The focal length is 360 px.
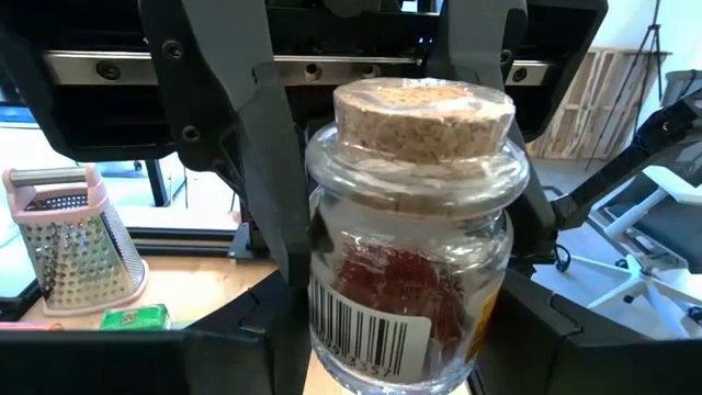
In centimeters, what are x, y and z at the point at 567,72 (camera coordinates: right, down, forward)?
(8.4, -5.0, 13.8)

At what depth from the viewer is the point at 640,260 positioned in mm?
1675

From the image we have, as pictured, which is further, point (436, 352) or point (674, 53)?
point (674, 53)

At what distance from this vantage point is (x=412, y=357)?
6.5 centimetres

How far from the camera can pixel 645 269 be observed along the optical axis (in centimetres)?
178.2

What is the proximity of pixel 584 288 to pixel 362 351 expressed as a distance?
2.296 m

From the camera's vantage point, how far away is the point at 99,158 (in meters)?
0.119

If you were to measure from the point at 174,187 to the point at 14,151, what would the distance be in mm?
1278

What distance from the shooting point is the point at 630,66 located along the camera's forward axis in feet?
10.370

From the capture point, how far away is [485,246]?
60mm

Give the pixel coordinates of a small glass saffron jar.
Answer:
(407, 241)

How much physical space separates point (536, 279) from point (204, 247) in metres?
1.848

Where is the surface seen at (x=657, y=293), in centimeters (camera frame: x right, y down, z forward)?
(150.9, 46.0, 174.9)

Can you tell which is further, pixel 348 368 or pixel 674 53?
pixel 674 53

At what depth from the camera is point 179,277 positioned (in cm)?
68.0

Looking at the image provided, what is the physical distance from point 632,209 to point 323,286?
1.913 meters

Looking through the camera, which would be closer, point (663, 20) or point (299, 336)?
point (299, 336)

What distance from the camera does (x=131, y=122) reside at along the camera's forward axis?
0.397ft
